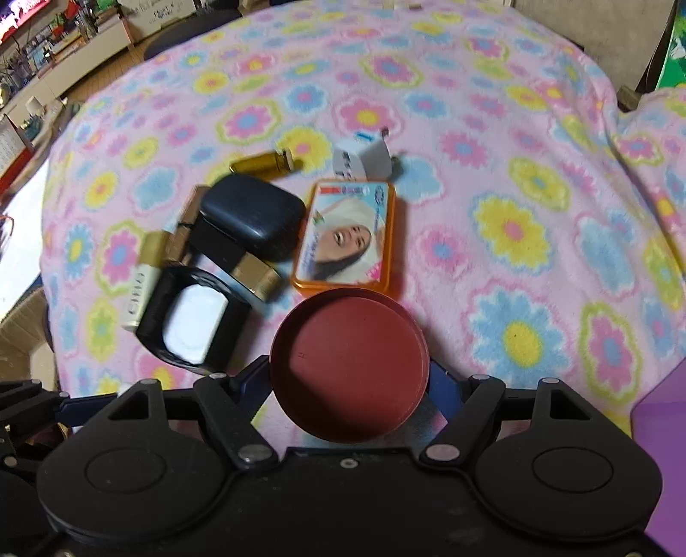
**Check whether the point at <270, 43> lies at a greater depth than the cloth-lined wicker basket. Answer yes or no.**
I don't see the cloth-lined wicker basket anywhere in the frame.

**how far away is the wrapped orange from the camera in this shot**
I can't tell, because I don't see any wrapped orange.

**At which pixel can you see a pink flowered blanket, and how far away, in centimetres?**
<515, 232>, 20.7 cm

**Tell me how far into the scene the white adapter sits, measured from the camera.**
Measured from the camera, the white adapter is 21.1 cm away.

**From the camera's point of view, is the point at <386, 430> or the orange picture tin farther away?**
Given the orange picture tin and the point at <386, 430>, the farther one from the lens is the orange picture tin.

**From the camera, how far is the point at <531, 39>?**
The distance between the lens and the point at <531, 39> is 32.7 cm.

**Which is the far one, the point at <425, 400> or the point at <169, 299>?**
Comparing the point at <169, 299> and the point at <425, 400>, the more distant object is the point at <169, 299>.

